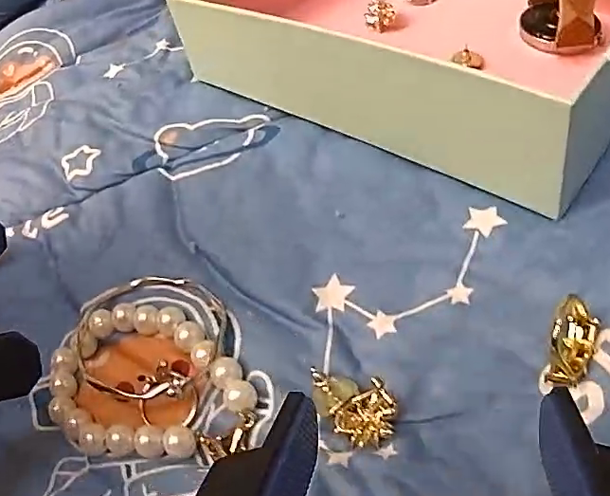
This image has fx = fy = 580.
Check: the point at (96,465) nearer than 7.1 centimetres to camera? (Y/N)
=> N.
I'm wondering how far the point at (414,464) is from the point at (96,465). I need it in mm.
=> 95
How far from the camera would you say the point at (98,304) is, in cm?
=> 20.0
